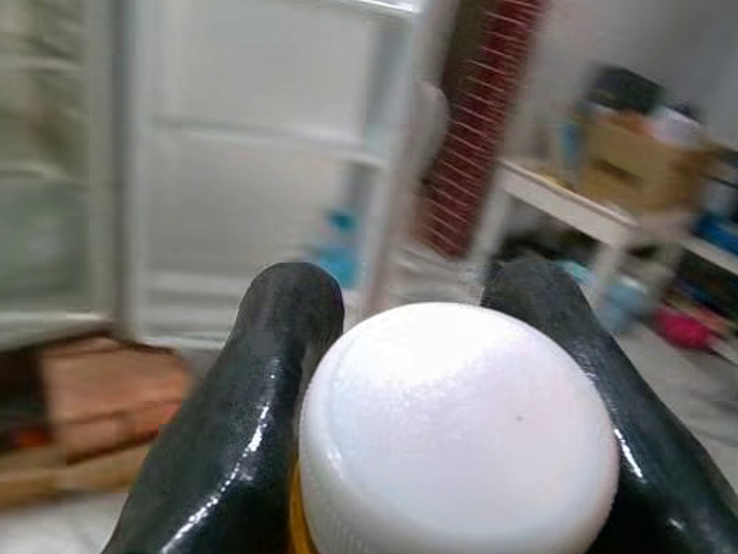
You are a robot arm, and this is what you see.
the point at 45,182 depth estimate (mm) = 935
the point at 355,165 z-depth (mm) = 905
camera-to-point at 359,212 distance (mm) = 949
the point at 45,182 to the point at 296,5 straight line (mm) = 505
